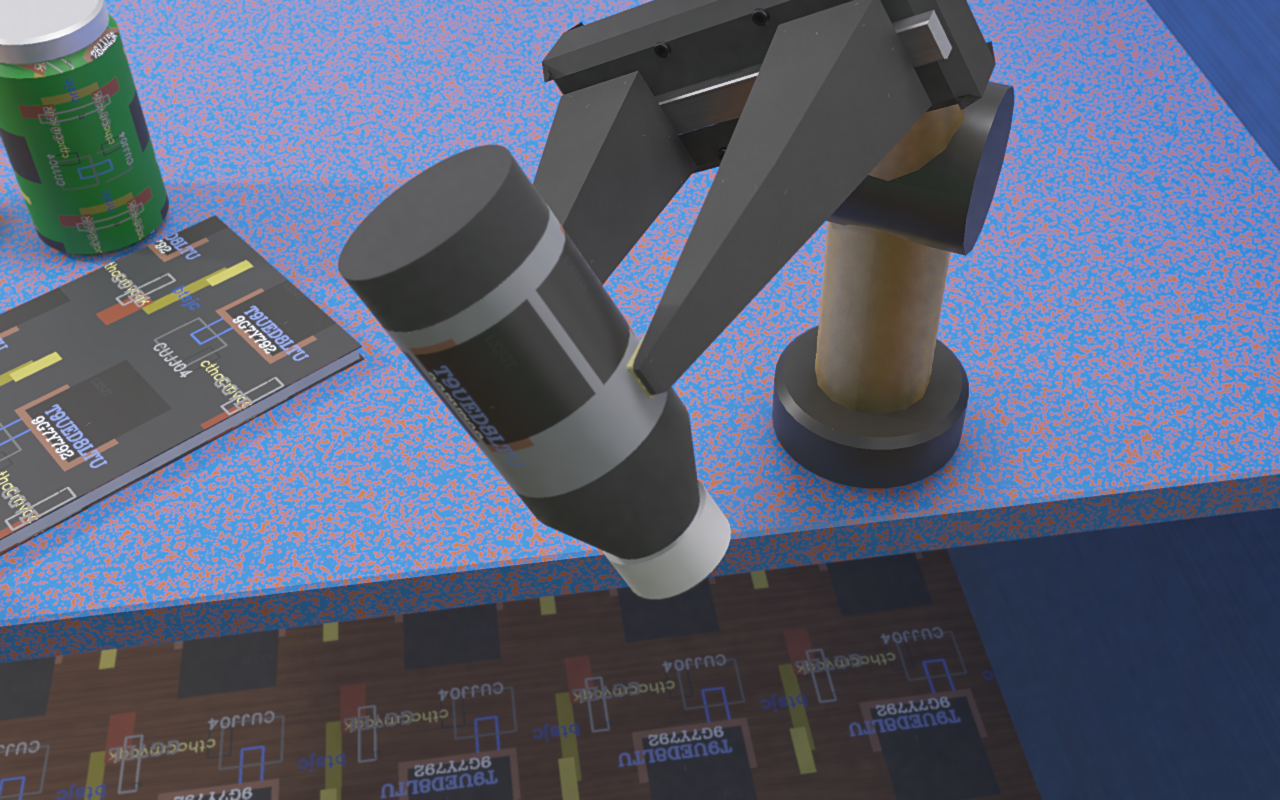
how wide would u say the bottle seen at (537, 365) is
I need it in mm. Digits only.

43

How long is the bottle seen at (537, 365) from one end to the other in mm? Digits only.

118

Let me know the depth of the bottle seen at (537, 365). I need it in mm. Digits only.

317

